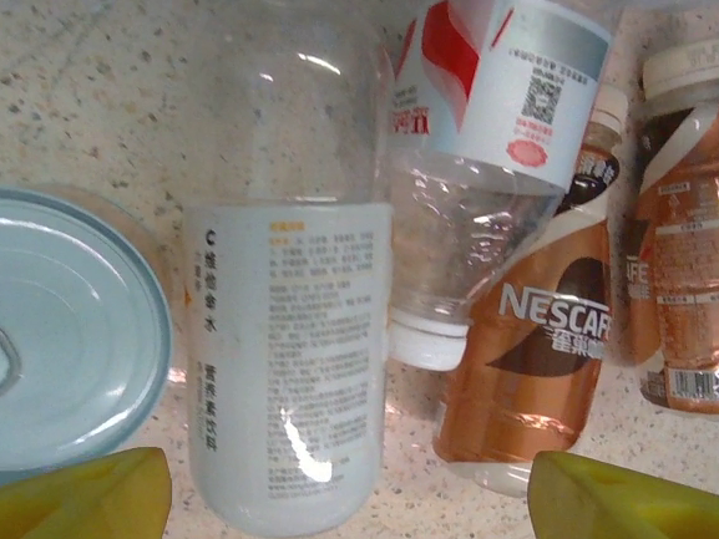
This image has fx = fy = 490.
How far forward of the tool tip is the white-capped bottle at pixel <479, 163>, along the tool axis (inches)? Approx. 3.2 in
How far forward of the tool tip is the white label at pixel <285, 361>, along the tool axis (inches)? Approx. 1.7 in
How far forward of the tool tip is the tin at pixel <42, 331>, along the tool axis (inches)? Approx. 1.2 in
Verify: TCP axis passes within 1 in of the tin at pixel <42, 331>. No
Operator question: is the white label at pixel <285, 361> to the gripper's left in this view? Yes
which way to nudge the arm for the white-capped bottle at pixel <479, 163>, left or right Right
